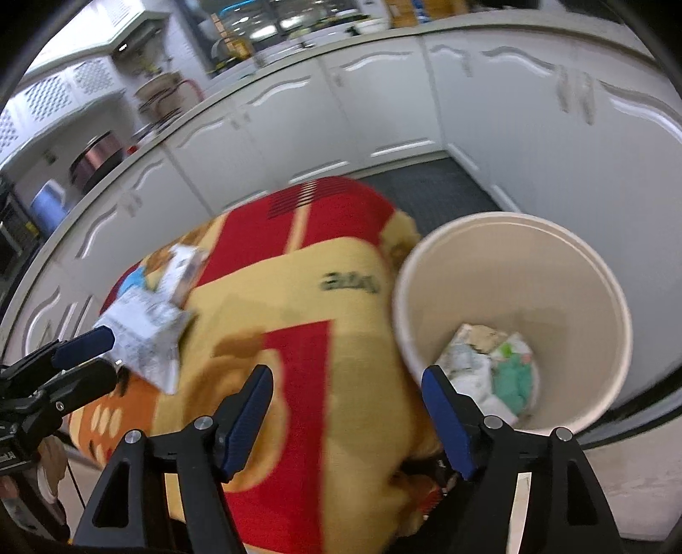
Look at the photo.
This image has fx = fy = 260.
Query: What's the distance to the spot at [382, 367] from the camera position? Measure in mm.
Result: 168
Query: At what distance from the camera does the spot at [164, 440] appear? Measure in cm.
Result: 6.1
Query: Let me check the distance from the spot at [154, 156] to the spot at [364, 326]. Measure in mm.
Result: 1422
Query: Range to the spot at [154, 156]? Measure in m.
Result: 0.912
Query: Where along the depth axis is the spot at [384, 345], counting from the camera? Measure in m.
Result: 0.180
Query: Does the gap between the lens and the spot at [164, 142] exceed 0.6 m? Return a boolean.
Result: True
